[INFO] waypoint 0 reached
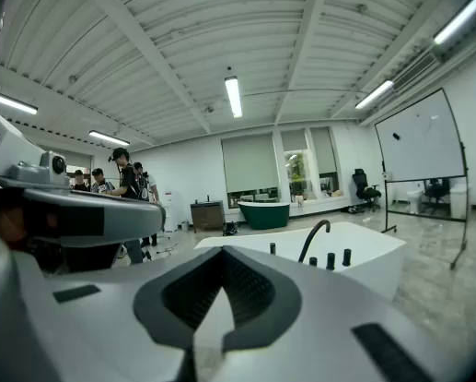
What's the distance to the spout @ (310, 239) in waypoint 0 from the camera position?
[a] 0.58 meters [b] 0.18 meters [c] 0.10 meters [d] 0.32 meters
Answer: [a] 0.58 meters
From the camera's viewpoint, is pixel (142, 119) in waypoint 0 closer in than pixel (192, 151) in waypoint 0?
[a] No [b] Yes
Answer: [b] Yes
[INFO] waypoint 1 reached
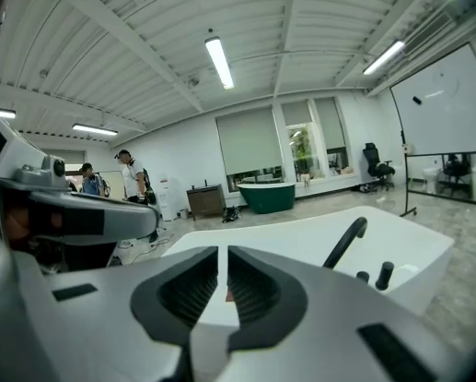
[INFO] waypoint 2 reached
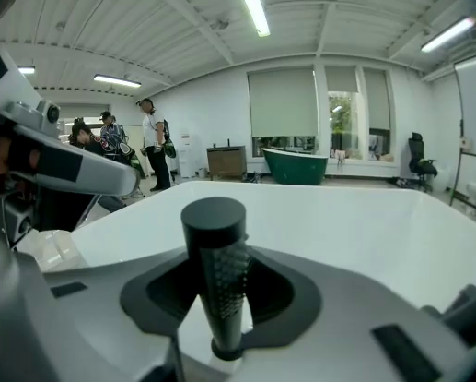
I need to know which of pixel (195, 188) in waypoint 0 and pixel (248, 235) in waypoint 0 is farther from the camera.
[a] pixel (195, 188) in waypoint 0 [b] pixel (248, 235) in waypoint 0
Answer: [a] pixel (195, 188) in waypoint 0
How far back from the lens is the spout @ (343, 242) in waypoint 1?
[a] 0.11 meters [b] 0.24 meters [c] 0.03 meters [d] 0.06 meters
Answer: [b] 0.24 meters
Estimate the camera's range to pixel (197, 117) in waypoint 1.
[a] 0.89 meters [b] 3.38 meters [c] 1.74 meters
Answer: [b] 3.38 meters
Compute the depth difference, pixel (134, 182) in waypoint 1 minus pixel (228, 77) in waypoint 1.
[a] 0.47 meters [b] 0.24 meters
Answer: [a] 0.47 meters
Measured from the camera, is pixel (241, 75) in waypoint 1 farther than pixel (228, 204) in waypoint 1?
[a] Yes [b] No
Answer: [b] No
